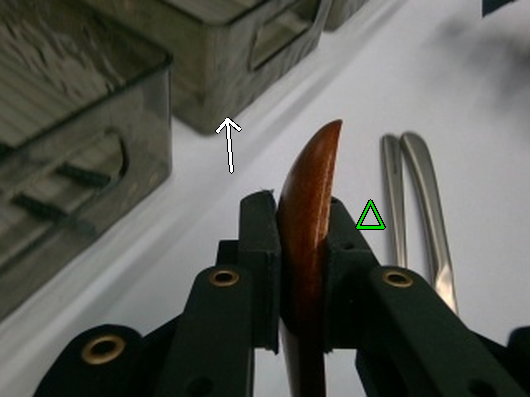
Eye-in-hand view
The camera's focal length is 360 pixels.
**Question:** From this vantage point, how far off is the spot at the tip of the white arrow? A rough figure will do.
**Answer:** Roughly 236 mm from the viewpoint.

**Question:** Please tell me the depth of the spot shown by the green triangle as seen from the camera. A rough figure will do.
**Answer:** About 219 mm from the camera.

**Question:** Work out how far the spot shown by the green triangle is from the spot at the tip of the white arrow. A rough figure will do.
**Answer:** Roughly 109 mm in a straight line.

